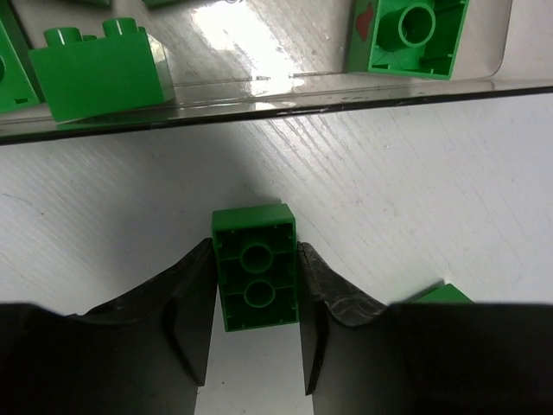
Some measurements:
[request] how far away is the spot at pixel column 370, row 67 from the camera in this shot
1: 5.5 centimetres 2: 11.9 centimetres 3: 25.7 centimetres
[reply] 2
[request] Range to the spot at pixel column 163, row 221?
1: 6.6 centimetres 2: 14.4 centimetres
[reply] 2
[request] When you look at this picture and think about how far things are from the camera, which would you say is nearer, the spot at pixel column 54, row 82 or the spot at pixel column 20, row 229?
1: the spot at pixel column 54, row 82 2: the spot at pixel column 20, row 229
[reply] 1
[request] Give the depth of the spot at pixel column 111, row 76 relative to the camera.
1: 9.3 centimetres 2: 19.9 centimetres
[reply] 1
